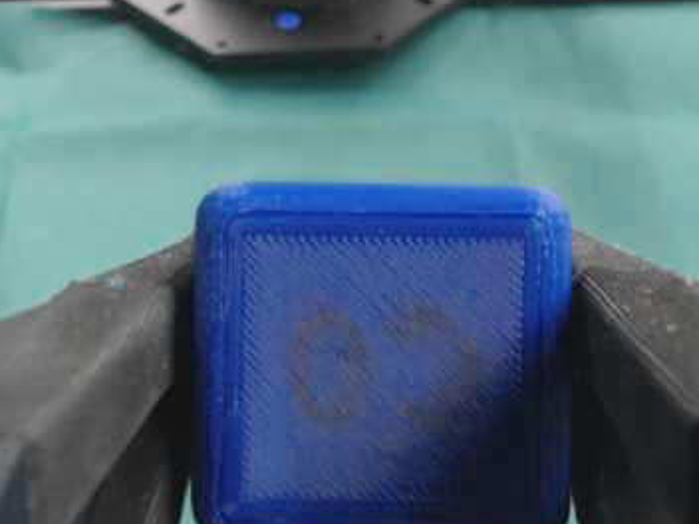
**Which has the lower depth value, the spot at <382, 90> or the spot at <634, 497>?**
spot at <634, 497>

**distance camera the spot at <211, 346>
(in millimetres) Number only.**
130

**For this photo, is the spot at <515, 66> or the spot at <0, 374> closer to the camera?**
spot at <0, 374>

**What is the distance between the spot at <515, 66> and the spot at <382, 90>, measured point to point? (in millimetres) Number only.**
69

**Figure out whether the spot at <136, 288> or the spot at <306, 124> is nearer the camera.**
spot at <136, 288>

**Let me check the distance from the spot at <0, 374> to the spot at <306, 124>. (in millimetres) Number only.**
507

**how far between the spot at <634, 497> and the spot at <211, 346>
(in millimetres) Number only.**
46

